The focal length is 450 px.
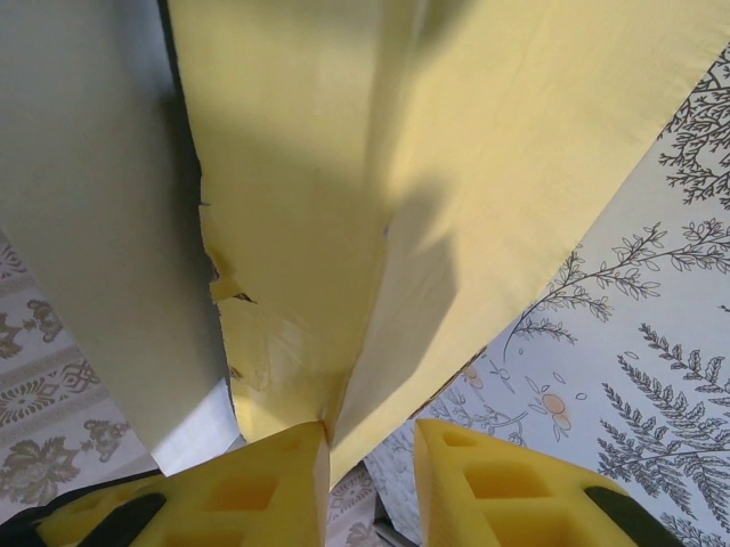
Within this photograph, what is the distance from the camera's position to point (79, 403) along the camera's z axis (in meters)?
0.47

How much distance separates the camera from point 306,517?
0.198ft

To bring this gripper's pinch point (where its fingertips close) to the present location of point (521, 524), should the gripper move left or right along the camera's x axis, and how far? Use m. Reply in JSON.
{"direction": "right", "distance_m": 0.019}

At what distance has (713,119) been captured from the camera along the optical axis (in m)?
0.12

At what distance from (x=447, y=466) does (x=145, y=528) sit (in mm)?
43

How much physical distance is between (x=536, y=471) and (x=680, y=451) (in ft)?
0.49

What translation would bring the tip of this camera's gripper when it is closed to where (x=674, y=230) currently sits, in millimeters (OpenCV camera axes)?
(99, -49, 51)

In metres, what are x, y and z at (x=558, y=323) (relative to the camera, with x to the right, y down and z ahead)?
(0.085, 0.022, 0.199)

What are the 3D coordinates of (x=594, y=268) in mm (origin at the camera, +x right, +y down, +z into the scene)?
(89, -2, 173)

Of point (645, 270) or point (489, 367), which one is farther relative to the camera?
point (489, 367)

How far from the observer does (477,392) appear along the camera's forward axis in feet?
0.89

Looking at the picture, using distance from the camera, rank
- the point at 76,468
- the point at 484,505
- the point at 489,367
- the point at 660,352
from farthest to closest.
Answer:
the point at 76,468 > the point at 489,367 > the point at 660,352 > the point at 484,505

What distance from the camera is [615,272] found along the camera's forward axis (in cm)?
16.7

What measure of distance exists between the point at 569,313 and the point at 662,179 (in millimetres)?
70

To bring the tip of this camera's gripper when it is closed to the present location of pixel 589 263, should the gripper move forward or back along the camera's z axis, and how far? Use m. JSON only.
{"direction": "forward", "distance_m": 0.081}

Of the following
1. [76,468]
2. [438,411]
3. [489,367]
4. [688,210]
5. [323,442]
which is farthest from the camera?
[76,468]

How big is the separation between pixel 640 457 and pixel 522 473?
160 mm

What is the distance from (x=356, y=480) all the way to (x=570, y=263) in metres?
0.50

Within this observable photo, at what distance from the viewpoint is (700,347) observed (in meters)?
0.15

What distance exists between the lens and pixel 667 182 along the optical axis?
14.0 cm

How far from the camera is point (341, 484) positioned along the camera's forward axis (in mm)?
575

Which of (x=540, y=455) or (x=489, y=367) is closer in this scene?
(x=540, y=455)

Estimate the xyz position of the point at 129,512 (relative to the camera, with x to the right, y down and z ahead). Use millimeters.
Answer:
(-32, 32, 59)

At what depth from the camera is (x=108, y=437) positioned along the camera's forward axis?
0.47 meters

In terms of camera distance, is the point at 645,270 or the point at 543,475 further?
the point at 645,270

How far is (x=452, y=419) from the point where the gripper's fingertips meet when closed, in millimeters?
233
